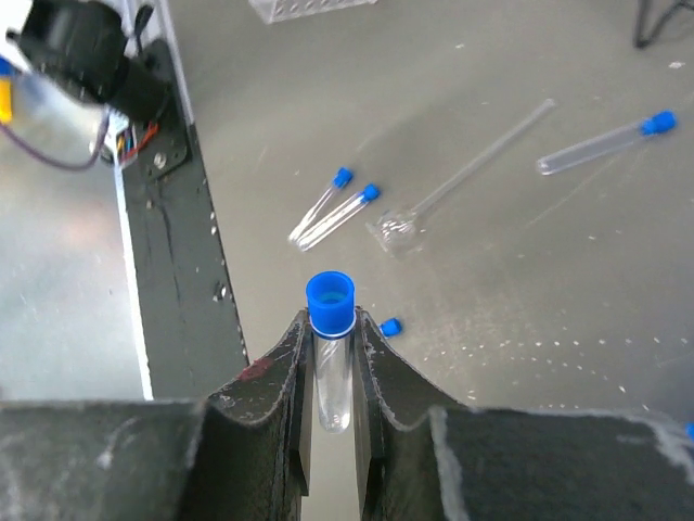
Pixel column 33, row 24 is at a depth of 38.0 centimetres.
Pixel column 59, row 54 and pixel column 226, row 137 are 16.2 centimetres apart.
Pixel column 79, row 342 sits 48.1 centimetres from the camera.
Going straight from pixel column 293, row 385 to pixel column 691, row 178 covers 31.7 centimetres.
The distance between the camera and pixel column 226, row 137 comes out to 46.3 centimetres.
The scene depth at pixel column 293, row 385 is 8.7 centimetres.
The scene depth at pixel column 691, row 178 is 27.8 centimetres.
The range from the camera to pixel column 268, row 43 is 46.8 centimetres.
